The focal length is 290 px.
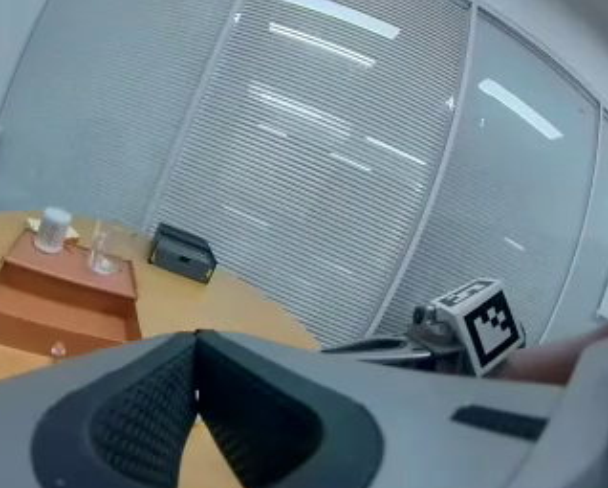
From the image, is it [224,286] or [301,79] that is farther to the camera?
[301,79]

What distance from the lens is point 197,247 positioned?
0.94 meters

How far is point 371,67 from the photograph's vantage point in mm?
1155

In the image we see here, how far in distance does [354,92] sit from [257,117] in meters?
0.43

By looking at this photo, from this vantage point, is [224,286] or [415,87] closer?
[224,286]

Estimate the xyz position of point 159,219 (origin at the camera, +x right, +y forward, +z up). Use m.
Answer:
(-0.596, 1.112, 0.091)

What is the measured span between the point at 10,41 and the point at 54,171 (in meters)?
0.85

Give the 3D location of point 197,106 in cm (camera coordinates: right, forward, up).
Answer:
(-41.2, 105.3, 57.2)

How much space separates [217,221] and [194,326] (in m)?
0.62

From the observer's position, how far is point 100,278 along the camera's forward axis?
0.42 m

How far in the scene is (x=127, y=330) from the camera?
0.43 meters

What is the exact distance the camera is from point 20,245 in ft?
1.10

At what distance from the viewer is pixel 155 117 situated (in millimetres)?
1033

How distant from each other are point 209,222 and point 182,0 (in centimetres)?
105.9

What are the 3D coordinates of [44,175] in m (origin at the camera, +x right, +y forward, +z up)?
(-1.209, 0.972, 0.290)

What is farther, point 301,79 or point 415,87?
point 415,87

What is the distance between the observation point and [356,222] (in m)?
1.25

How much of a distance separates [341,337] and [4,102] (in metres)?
2.09

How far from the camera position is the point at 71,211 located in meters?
1.03

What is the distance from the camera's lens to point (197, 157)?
109.6cm

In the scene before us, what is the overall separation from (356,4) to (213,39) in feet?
2.24
